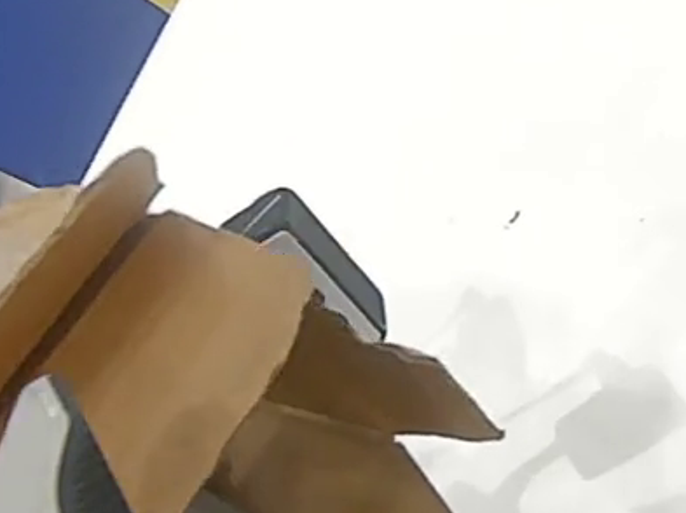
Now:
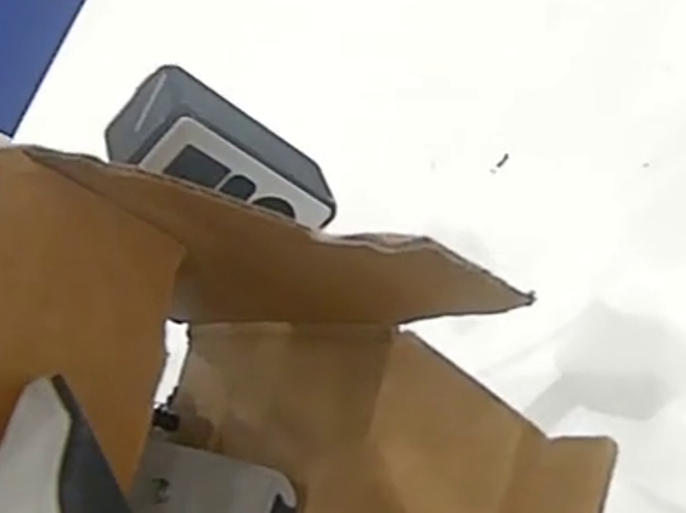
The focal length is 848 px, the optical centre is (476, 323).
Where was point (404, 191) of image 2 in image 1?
[427, 250]
